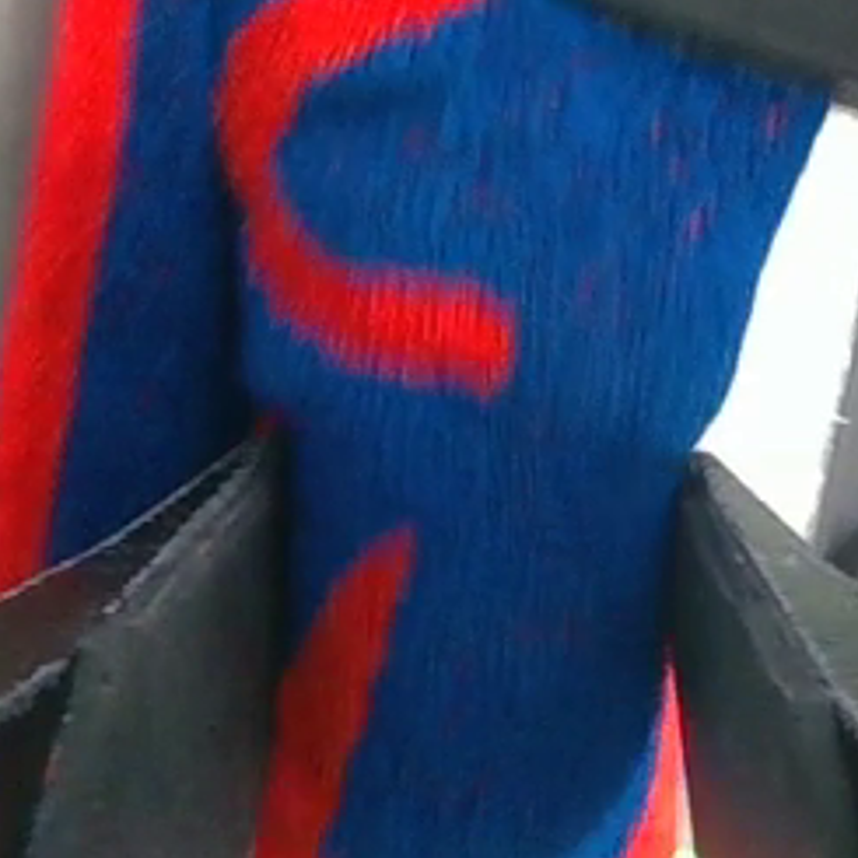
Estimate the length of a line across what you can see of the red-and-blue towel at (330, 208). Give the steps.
Real size ≈ 6.7 cm
Endpoints: (36, 159), (754, 281)
Apparent size = √((754 - 36)² + (281 - 159)²) = 728 px
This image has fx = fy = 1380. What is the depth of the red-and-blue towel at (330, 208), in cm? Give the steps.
Distance from the camera = focal length · real size / apparent size = 1380 · 6.7 / 728 = 12.7 cm
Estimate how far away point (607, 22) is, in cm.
12.6
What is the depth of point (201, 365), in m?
0.135
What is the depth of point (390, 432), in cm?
12.8
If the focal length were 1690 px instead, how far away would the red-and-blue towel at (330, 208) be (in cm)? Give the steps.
Distance from the camera = focal length · real size / apparent size = 1690 · 6.7 / 728 = 15.6 cm
